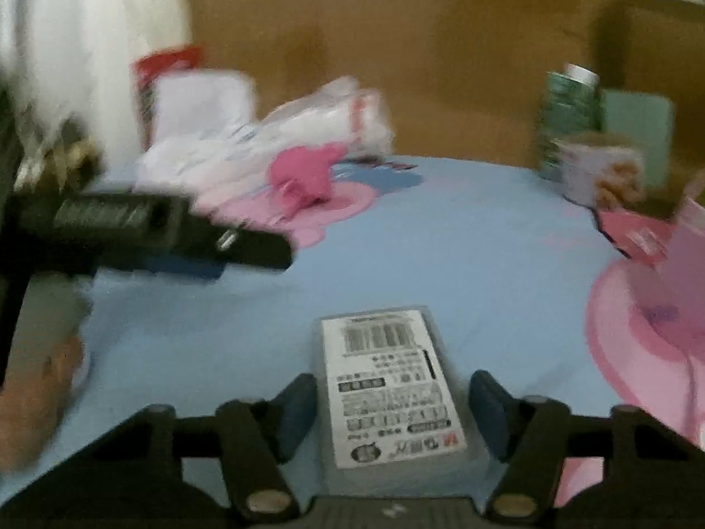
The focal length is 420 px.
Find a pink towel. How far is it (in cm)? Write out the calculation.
Pixel: (302, 182)
Edge pixels: (299, 146), (323, 202)
Size in pixels = √((323 - 299)² + (202 - 146)²) = 61 px
True size ≈ 5.1 cm
Distance = focal length · true size / size in pixels = 420 · 5.1 / 61 = 35.1 cm
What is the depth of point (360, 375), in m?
0.16
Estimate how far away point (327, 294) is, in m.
0.23
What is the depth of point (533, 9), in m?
0.39
